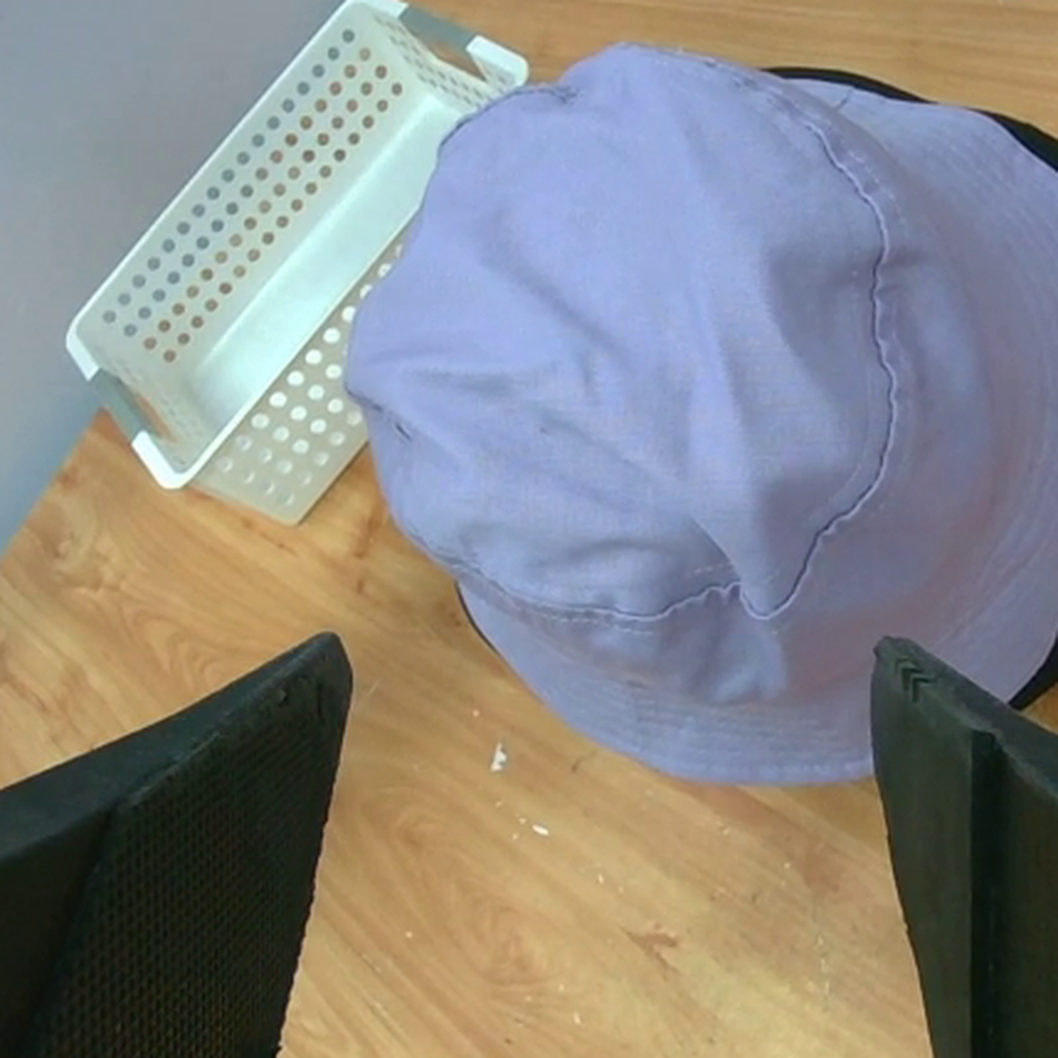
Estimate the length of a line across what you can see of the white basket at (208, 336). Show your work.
Actual size ≈ 29.5 cm
Edges: (147, 466), (500, 47)
Size in the image = sqrt((500 - 147)^2 + (466 - 47)^2) = 548 px
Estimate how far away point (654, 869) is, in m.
0.436
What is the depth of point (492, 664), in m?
0.516
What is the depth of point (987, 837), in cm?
9.8
